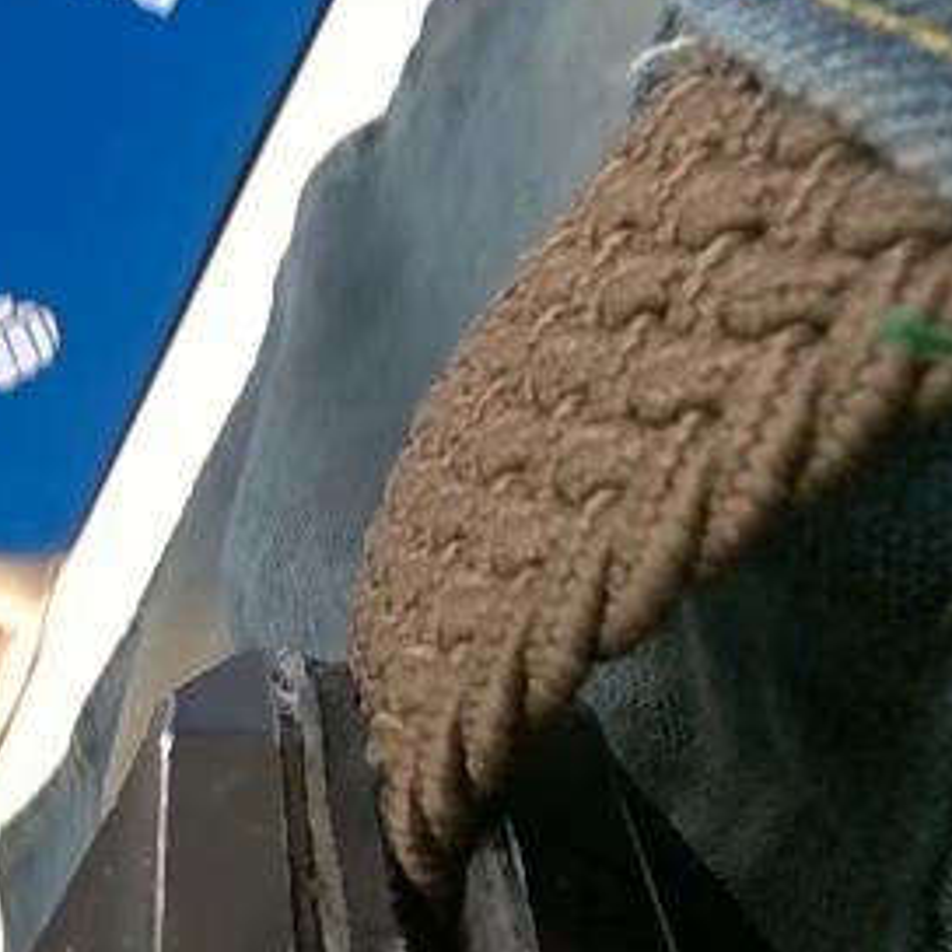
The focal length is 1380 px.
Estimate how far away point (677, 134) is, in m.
0.07
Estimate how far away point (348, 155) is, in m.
0.37
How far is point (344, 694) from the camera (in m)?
0.08
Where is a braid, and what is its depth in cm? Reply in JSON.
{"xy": [642, 449], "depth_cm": 6.1}
